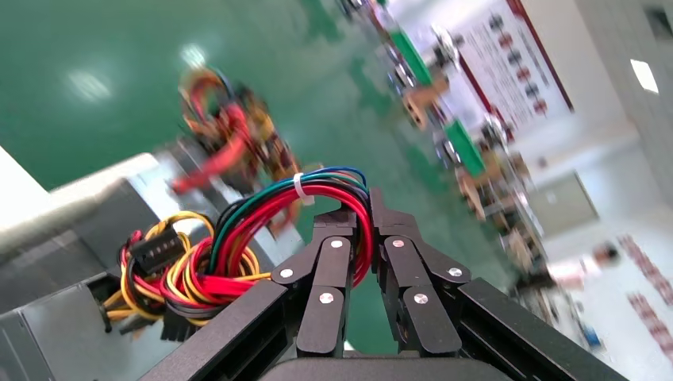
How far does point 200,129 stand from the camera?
40.0cm

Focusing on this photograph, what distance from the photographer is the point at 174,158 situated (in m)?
0.377

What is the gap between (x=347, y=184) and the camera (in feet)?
0.475

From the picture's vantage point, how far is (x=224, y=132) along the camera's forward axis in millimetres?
399
